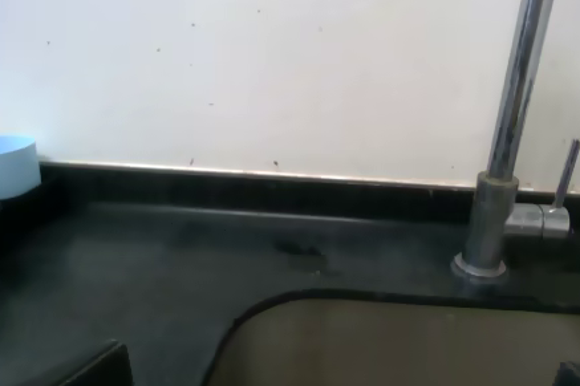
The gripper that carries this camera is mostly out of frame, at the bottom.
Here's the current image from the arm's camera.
### gripper has to go right for the faucet? (yes/no)
Yes

### Forward gap along the gripper's pointing direction between gripper tips and the faucet? Report lengths in cm.
Approximately 28.3 cm

